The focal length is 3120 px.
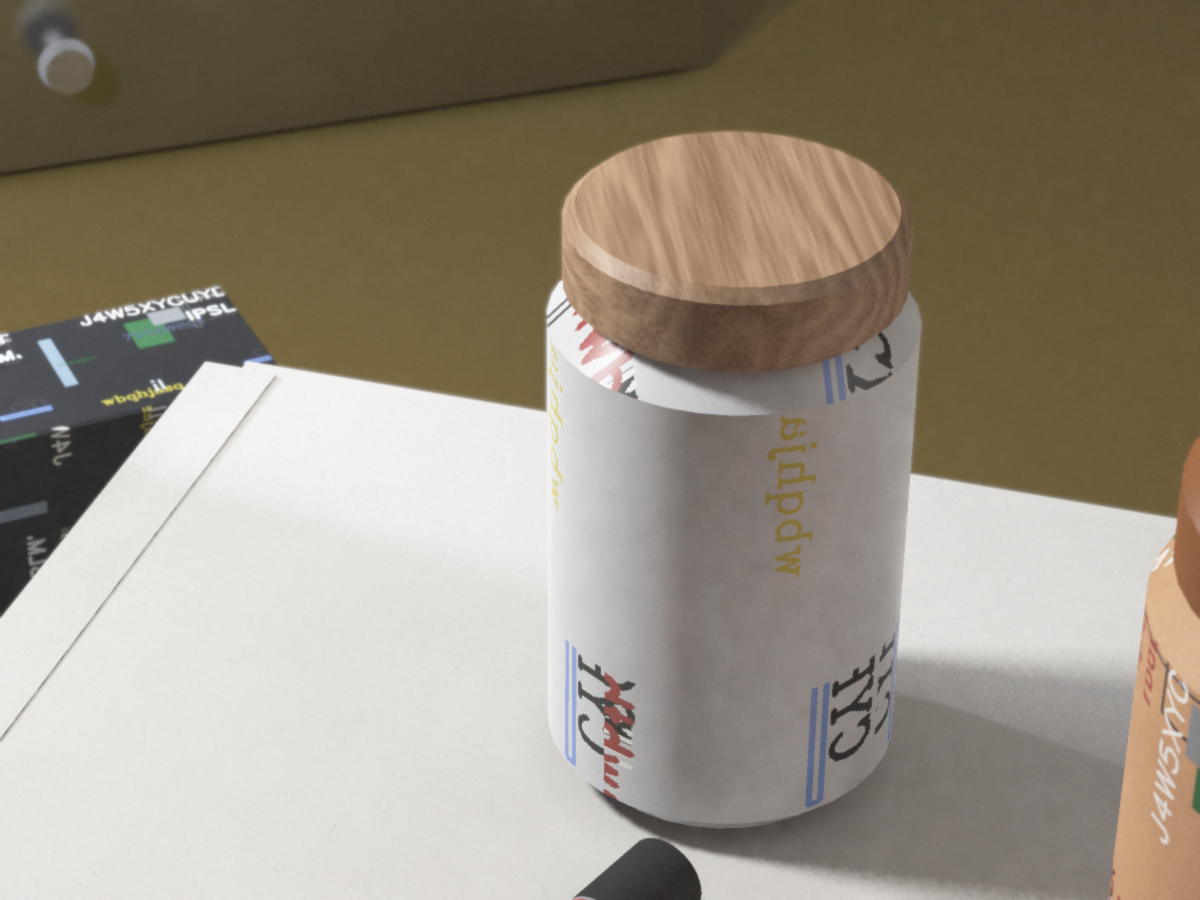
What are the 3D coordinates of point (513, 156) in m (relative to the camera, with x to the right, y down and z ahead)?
(-0.045, -0.153, 1.624)

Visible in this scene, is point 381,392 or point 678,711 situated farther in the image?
point 381,392

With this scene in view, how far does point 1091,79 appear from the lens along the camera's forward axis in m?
1.705

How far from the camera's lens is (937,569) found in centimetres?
59.2

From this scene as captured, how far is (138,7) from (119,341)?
68.2 cm

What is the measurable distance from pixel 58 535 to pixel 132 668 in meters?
0.342

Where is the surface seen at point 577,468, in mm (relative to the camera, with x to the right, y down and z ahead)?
(-4, 3, 497)

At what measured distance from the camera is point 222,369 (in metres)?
0.651

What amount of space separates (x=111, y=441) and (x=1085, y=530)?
0.370 metres

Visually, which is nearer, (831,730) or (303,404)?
(831,730)

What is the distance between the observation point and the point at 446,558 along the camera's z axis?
23.40 inches

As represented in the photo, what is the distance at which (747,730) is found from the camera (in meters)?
0.509

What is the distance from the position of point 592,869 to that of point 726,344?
0.100 metres

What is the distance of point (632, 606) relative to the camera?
0.501m

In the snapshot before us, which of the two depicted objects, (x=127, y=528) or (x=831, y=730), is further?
(x=127, y=528)

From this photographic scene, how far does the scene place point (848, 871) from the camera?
51.9 cm

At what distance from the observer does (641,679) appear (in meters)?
0.508
